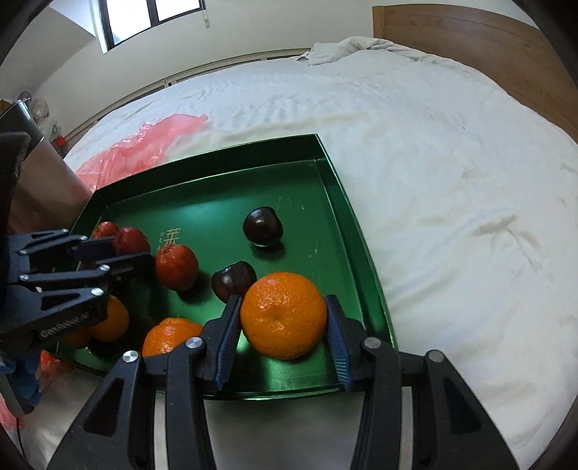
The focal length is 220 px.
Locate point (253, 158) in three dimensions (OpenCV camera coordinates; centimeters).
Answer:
(-3.1, -8.9, 22.4)

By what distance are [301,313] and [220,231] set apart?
0.112 meters

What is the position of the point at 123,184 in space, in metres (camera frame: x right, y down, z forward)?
(-0.201, -0.073, 0.221)

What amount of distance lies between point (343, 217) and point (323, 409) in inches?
4.86

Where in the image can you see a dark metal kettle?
(39,188)

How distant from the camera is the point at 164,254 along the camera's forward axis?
132 mm

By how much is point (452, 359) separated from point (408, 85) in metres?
0.618

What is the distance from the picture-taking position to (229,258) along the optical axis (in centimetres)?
16.1

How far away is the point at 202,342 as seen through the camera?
7.5 centimetres

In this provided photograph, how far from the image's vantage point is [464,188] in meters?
0.162

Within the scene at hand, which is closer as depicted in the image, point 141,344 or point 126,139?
point 141,344

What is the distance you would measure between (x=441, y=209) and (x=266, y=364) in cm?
18.1

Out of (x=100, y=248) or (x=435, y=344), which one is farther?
(x=100, y=248)

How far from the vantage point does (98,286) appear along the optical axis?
0.298ft

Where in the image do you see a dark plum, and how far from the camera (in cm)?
(233, 280), 12.5 cm

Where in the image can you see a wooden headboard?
[487,47]

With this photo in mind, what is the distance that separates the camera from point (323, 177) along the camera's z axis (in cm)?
20.3

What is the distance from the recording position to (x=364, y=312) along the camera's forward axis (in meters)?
0.122

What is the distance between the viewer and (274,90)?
0.436m

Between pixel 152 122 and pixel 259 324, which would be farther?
pixel 152 122
